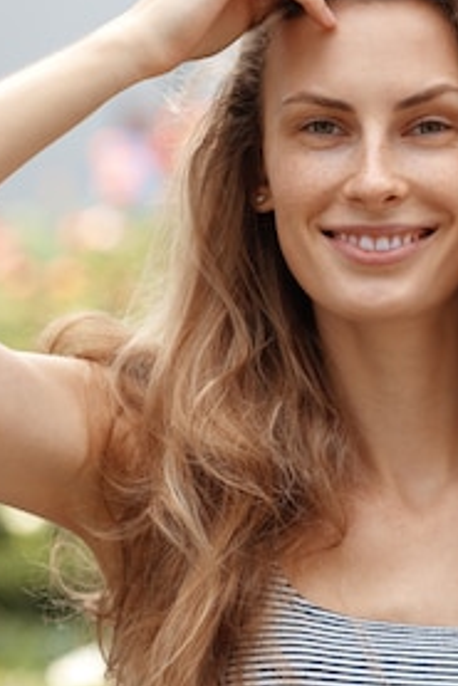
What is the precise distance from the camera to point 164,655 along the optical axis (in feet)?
11.7

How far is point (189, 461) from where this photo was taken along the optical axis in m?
3.69

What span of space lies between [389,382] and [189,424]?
7.3 inches

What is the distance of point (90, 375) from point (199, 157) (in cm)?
26

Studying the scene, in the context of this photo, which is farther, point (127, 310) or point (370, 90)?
point (127, 310)

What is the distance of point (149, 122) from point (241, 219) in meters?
12.6

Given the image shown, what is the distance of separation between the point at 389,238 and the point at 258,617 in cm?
32

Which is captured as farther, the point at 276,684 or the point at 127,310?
the point at 127,310

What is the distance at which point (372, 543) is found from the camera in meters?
3.64

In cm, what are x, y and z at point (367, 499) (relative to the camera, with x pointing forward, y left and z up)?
(373, -12, -13)

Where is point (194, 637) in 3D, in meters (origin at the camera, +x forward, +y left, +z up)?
(3.51, 0.03, -0.23)

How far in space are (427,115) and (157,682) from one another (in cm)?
51

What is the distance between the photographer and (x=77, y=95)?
3.65 m

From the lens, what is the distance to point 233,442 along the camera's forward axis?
3.71m

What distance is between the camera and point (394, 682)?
11.3ft

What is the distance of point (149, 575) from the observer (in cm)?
372

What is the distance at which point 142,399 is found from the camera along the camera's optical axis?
149 inches

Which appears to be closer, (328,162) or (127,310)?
(328,162)

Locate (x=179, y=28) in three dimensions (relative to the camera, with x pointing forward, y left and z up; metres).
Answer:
(3.68, 0.04, 0.26)

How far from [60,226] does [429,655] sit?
448 inches

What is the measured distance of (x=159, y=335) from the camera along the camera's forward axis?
3903mm
